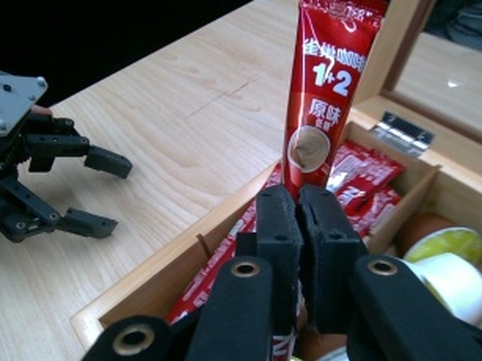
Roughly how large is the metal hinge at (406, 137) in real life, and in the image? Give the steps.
Actual size ≈ 3.8 cm
Edges: (377, 123), (428, 148)
Size in pixels = √((428 - 377)² + (148 - 123)²) = 57 px
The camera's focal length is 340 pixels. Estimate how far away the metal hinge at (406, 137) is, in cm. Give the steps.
Depth = focal length · actual size / size in pixels = 340 · 3.8 / 57 = 22.7 cm
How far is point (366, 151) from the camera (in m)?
0.25
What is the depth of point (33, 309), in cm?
26.3
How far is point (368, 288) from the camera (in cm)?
6.4
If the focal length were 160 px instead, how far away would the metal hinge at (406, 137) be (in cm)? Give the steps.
Depth = focal length · actual size / size in pixels = 160 · 3.8 / 57 = 10.7 cm
